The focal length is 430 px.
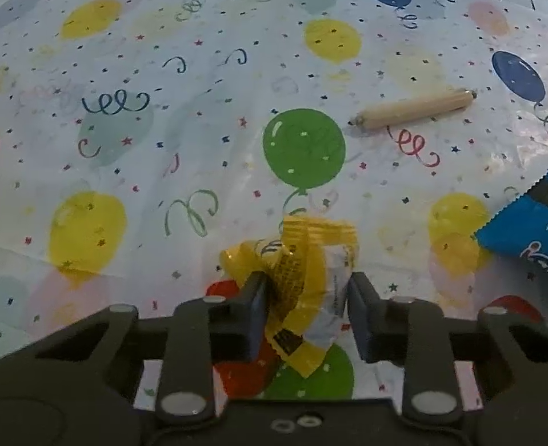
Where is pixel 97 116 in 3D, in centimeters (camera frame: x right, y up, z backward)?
(-9.8, 5.6, -21.6)

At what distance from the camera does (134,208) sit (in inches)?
7.48

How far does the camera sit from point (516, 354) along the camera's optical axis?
0.070m

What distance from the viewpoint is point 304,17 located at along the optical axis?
26.8 centimetres

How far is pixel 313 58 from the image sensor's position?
24.8cm

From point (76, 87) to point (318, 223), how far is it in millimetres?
179

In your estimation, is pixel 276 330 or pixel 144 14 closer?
pixel 276 330

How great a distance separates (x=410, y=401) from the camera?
2.43 inches

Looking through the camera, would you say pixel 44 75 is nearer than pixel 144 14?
Yes

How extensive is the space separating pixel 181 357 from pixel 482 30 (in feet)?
1.063

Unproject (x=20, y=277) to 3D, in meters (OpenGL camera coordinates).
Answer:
(-0.116, -0.027, -0.169)

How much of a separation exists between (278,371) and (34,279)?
0.113 metres

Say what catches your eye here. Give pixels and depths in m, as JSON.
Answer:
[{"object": "balloon-print plastic tablecloth", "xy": [120, 90], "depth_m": 0.227}]

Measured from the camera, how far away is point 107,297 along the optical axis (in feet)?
0.553

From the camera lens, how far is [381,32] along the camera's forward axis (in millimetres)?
266

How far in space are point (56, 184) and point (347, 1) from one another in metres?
0.235

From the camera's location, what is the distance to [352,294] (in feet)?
0.417
